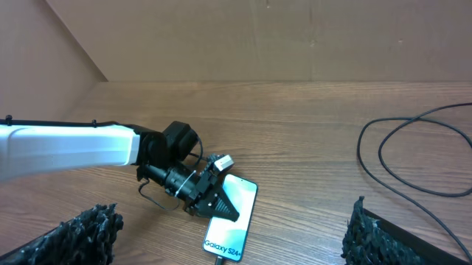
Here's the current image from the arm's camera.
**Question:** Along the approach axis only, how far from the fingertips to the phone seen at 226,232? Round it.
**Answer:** 26 centimeters

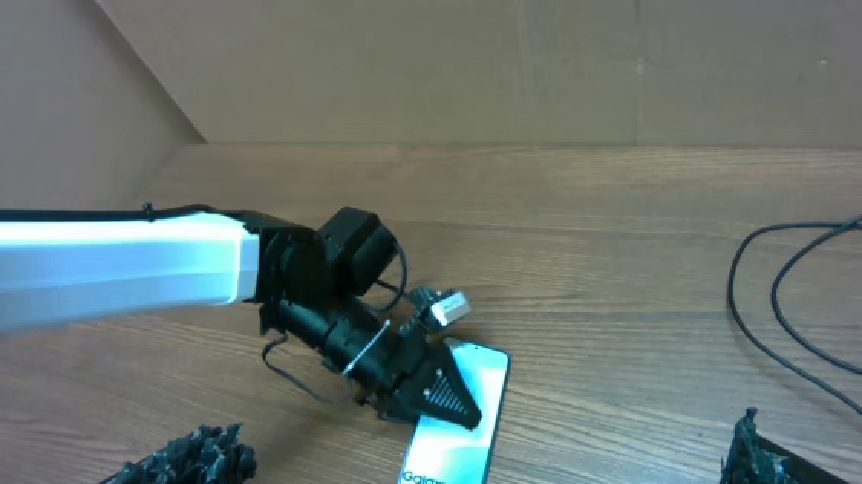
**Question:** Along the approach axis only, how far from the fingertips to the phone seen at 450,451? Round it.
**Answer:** 28 centimeters

